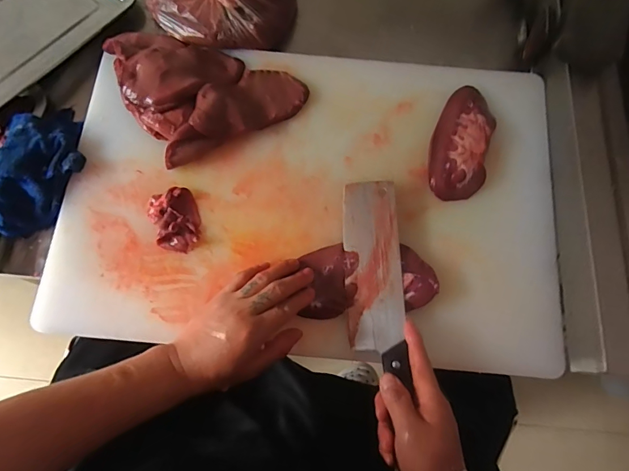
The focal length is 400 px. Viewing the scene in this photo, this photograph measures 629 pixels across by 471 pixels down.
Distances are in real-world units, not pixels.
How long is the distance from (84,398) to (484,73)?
60.7 cm

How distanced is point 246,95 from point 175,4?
151 millimetres

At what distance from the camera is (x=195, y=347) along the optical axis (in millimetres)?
395

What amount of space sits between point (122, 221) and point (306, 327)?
0.25 m

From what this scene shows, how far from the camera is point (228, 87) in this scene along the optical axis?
0.51 metres

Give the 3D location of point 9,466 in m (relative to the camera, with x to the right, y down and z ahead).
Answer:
(-0.226, 0.171, 0.296)

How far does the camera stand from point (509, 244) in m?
0.51

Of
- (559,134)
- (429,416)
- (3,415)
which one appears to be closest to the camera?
(3,415)

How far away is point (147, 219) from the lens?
47.8 cm

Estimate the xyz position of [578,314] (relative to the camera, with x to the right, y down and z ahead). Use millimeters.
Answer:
(290, 87, 440)

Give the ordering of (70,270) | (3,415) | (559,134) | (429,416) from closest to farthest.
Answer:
(3,415)
(429,416)
(70,270)
(559,134)

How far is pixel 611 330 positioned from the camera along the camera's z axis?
1.333 feet

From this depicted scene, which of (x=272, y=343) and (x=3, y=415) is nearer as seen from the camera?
(x=3, y=415)

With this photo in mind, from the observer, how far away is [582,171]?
462 millimetres

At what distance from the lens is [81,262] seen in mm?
462

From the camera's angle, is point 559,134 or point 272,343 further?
point 559,134

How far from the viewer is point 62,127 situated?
1.642ft

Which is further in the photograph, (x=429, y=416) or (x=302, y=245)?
(x=302, y=245)

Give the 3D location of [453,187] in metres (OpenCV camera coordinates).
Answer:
(0.171, -0.059, 0.496)

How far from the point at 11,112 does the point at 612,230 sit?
0.72m

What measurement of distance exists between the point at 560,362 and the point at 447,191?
0.757 ft

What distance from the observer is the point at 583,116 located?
1.599 feet

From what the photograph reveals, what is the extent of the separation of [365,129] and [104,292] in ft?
1.23
